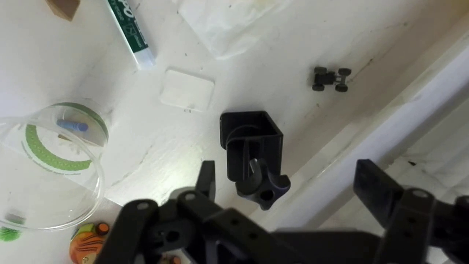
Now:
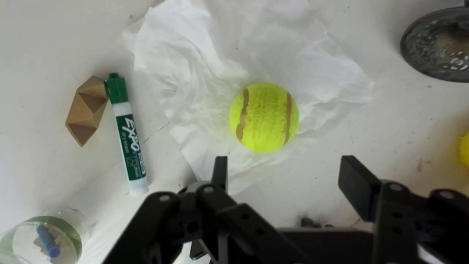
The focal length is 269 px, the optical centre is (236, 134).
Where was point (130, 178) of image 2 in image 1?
[134, 50]
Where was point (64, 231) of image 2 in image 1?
[85, 111]
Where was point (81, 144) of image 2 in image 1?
[69, 18]
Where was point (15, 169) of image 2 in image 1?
[10, 66]
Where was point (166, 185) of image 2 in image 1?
[173, 57]
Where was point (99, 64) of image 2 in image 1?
out of view
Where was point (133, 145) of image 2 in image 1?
[126, 10]
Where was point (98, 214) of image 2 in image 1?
[111, 100]
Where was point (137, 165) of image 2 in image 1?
[136, 34]
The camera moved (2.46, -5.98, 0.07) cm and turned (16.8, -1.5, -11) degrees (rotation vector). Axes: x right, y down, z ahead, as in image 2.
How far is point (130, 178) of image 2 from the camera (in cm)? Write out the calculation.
In image 1: (134, 50)
Lens distortion: small
With the camera's turn undone = (134, 50) rotated by (-16.8, 1.5, 11) degrees = (157, 115)
Shift in y = 115 - 178 = -63 px
Pixels from centre = 115 - 134 = -19 px
Depth = (focal length × move down - pixels from centre × move ahead) / shift = (269 × (-5.98) - (-19) × 0.07) / (-63) = (-1608.62 - (-1.33)) / (-63) = -1607.29 / (-63) = 25.5 cm
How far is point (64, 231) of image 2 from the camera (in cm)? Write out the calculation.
In image 1: (85, 111)
Lens distortion: small
With the camera's turn undone = (85, 111) rotated by (-16.8, 1.5, 11) degrees = (93, 162)
Shift in y = 162 - 231 = -69 px
Pixels from centre = 162 - 134 = 28 px
Depth = (focal length × move down - pixels from centre × move ahead) / shift = (269 × (-5.98) - 28 × 0.07) / (-69) = (-1608.62 - 1.96) / (-69) = -1610.58 / (-69) = 23.3 cm
